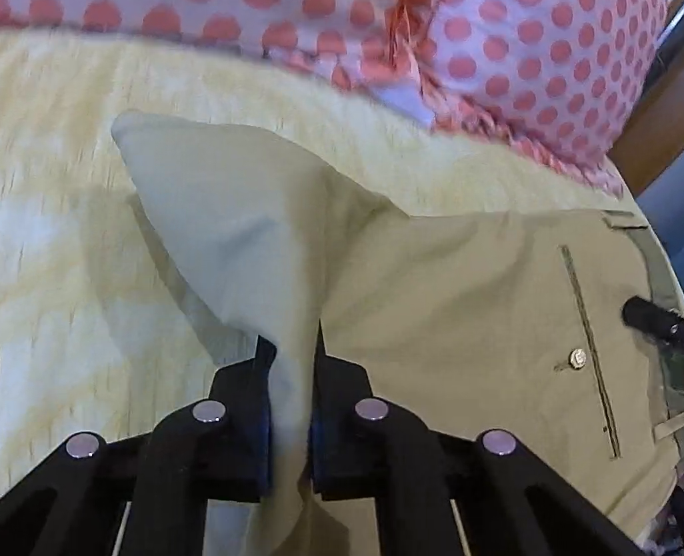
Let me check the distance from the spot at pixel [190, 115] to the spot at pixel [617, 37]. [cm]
46.8 cm
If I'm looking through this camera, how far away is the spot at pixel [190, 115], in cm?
20.4 cm
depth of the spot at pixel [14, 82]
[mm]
155 mm
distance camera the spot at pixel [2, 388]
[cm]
10.2 cm
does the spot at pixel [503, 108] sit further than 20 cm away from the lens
Yes
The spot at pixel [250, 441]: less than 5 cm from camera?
No
